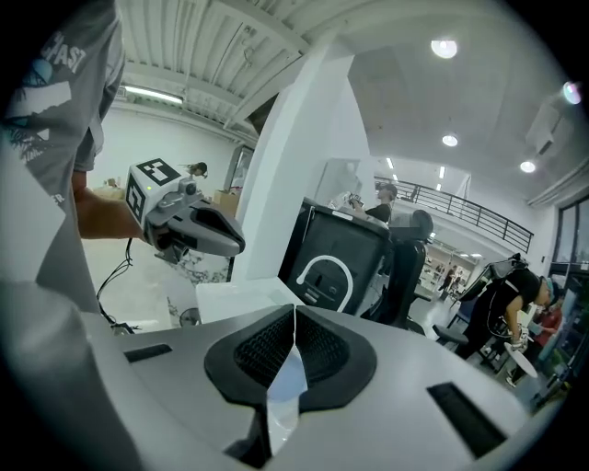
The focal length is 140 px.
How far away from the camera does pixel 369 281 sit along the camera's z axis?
79.4 cm

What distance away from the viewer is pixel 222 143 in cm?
292.4

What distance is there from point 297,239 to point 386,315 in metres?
0.87

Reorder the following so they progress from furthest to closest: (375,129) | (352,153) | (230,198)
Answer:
(375,129)
(352,153)
(230,198)

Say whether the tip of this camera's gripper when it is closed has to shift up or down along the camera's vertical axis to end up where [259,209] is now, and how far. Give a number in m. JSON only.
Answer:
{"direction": "up", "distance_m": 0.192}

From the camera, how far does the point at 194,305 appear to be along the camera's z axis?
2.889 feet

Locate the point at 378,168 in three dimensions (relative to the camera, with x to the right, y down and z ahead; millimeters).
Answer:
(3471, -2814, 4984)

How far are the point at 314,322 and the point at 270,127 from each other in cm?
178.7

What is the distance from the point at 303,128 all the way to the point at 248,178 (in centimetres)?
102.5

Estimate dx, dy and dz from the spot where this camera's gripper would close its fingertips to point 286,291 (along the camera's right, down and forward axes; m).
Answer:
(-0.045, 0.263, 0.655)

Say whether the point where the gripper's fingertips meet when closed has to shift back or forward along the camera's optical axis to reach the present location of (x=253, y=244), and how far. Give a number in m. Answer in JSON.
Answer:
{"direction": "forward", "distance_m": 0.603}

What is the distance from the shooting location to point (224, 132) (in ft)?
8.75

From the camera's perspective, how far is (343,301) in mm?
453

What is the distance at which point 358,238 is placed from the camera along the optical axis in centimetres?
77.4

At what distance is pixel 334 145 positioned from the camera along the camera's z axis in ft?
6.74

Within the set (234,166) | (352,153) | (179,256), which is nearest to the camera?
(179,256)

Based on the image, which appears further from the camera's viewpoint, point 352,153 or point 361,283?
point 352,153

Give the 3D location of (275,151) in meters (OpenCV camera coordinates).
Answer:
(-0.105, -0.442, 0.656)

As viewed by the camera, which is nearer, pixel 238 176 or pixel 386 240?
pixel 386 240

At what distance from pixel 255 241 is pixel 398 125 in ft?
16.92

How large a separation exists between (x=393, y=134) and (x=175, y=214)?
567.7cm

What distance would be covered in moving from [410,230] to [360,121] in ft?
9.61

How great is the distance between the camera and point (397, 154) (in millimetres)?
4123

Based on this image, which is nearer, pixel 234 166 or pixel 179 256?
pixel 179 256

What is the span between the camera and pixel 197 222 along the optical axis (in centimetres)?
16.3

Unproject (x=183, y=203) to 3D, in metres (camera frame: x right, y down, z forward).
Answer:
(-0.158, -0.045, 0.162)

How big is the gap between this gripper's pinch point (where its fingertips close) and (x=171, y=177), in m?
0.22
